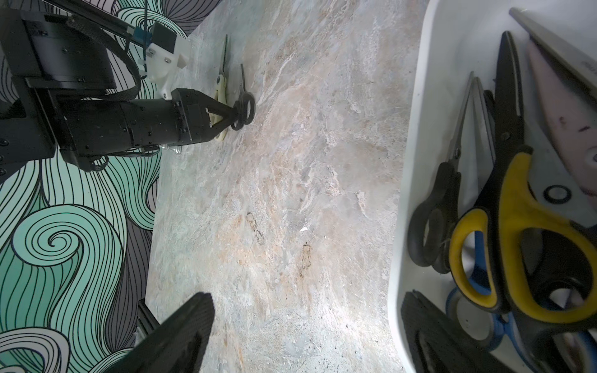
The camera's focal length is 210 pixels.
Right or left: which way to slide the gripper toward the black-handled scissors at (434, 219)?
Right
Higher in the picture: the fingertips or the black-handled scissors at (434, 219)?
The black-handled scissors at (434, 219)
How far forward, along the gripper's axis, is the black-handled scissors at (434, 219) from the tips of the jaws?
About 3.7 centimeters
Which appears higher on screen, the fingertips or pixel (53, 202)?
Pixel (53, 202)
